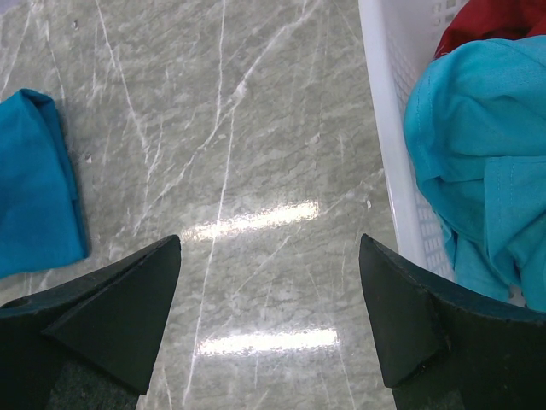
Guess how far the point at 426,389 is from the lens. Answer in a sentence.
It's about 0.080 m away.
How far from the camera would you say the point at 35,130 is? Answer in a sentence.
The depth is 0.427 m.
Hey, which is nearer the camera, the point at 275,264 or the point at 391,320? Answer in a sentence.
The point at 391,320 is in front.
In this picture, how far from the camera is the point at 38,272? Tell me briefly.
0.464 m or so.
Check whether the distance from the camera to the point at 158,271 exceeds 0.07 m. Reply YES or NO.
YES
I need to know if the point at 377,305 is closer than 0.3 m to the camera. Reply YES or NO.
YES
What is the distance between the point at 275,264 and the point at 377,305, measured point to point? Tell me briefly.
approx 0.225 m
